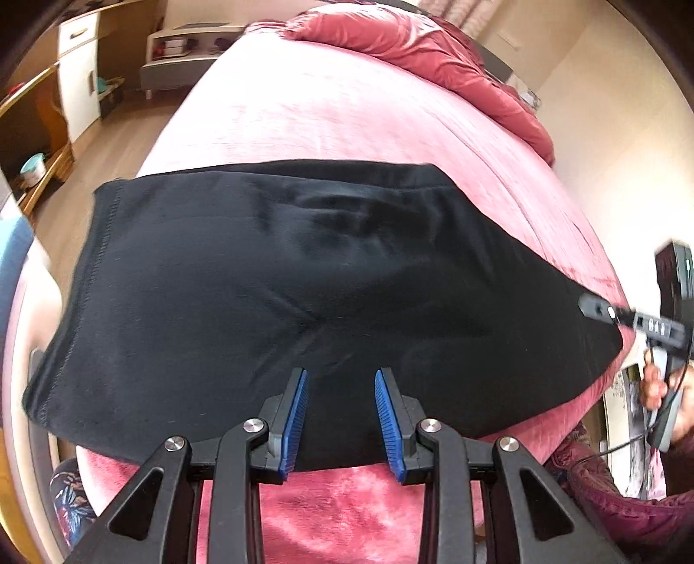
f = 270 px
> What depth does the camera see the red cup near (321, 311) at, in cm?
not found
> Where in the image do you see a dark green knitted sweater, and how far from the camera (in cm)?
not in the image
> What's nearer the camera in this picture, the pink bed near (347, 113) or point (273, 309)?
point (273, 309)
